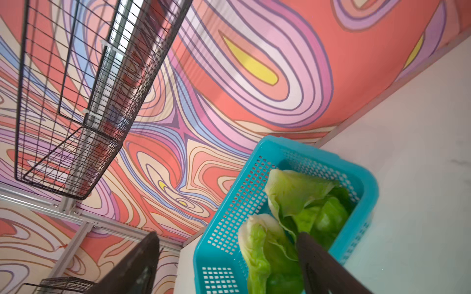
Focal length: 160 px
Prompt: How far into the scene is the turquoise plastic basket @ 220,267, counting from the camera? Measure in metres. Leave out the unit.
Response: 0.410

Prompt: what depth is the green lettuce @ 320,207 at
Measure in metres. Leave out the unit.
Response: 0.240

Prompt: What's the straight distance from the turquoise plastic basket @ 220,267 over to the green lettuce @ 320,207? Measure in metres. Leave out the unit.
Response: 0.302

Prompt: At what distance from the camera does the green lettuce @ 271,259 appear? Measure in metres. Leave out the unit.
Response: 0.245

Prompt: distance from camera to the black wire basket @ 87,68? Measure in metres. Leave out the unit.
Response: 0.339

